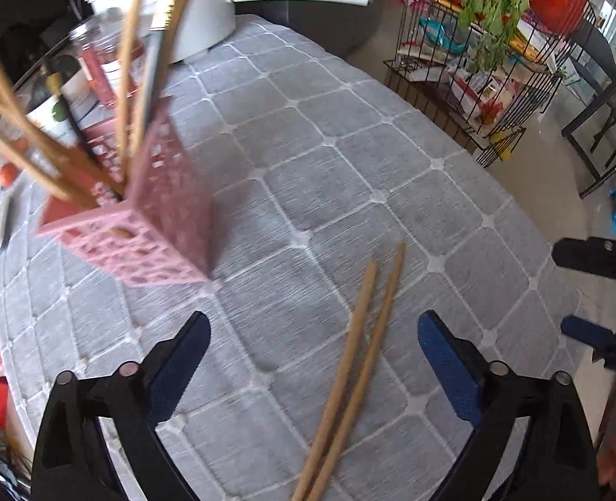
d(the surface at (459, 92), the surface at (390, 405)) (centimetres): 48.7
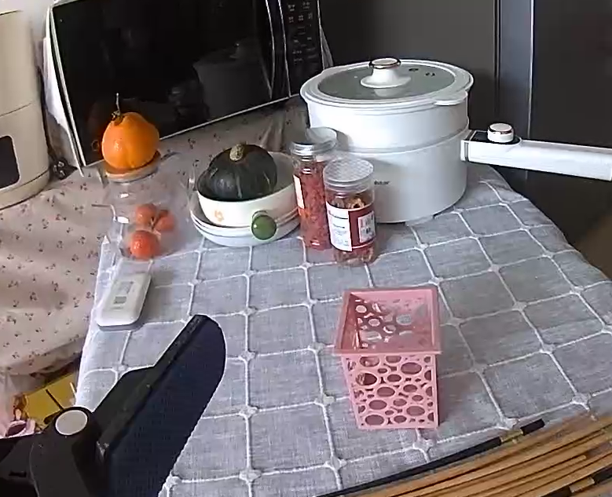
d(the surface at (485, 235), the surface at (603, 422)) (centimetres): 31.6
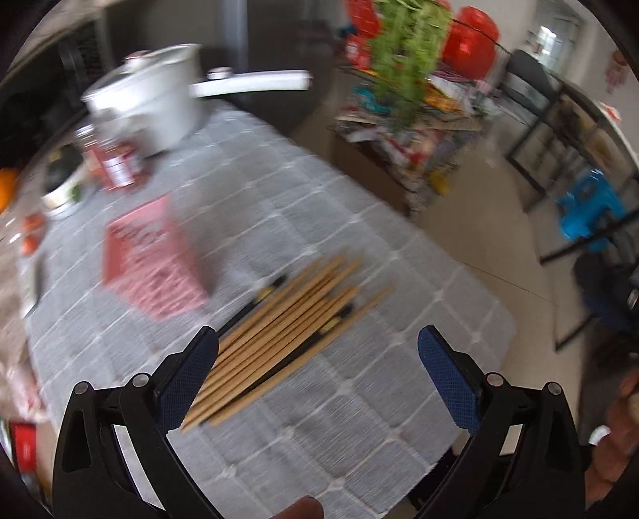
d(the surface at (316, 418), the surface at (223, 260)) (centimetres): 19.8
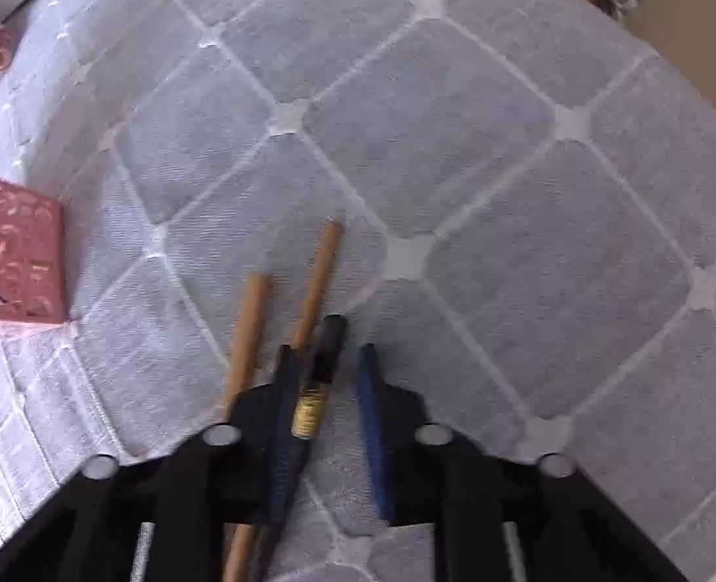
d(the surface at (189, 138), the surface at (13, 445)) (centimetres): 22.0
